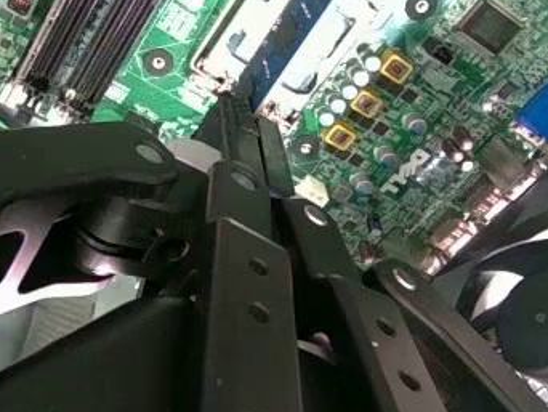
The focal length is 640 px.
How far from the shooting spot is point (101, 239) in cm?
10.9

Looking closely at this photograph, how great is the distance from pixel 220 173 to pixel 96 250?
1.11 inches

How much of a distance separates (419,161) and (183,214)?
0.20 m

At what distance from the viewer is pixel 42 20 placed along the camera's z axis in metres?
0.24

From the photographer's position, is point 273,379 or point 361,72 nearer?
point 273,379

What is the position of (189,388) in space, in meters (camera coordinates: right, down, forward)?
(-0.010, 0.021, 0.072)

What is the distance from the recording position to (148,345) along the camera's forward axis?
0.08m

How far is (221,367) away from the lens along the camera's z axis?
0.07 meters

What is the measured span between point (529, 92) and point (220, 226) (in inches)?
8.77

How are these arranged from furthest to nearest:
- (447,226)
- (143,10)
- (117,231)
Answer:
(447,226)
(143,10)
(117,231)

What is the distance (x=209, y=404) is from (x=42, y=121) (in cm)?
20.8

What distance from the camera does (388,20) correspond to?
0.26 metres

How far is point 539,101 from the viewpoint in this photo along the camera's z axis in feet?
0.92

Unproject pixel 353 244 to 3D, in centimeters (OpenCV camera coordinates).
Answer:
(3.8, 1.9, 31.9)

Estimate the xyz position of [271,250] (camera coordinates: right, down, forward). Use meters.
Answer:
(-0.001, 0.007, 0.101)

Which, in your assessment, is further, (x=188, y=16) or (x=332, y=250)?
(x=188, y=16)

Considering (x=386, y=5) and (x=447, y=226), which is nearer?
(x=386, y=5)

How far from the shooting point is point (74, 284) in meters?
0.11

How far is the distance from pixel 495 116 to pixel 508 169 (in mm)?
24

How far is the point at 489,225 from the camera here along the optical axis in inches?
10.04

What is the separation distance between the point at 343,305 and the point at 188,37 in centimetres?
17.7

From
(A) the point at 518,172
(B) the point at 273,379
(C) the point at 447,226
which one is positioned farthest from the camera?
(C) the point at 447,226

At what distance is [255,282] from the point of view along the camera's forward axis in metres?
0.09
